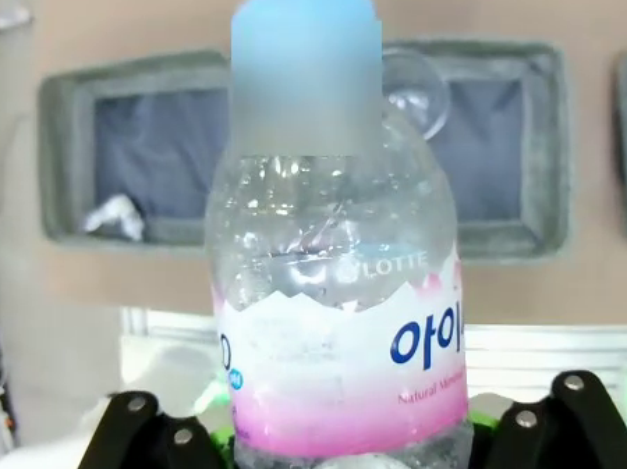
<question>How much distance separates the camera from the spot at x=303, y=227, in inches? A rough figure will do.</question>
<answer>4 inches</answer>
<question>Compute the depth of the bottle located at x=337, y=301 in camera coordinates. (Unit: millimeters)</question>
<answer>98 millimeters</answer>
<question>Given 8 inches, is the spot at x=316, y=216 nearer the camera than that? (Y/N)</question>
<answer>Y</answer>
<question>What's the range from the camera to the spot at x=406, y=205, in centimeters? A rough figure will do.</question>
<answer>10 centimeters</answer>
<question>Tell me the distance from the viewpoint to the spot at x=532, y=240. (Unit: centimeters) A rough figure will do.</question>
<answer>53 centimeters</answer>
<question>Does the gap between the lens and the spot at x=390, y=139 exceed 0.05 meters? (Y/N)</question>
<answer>Y</answer>
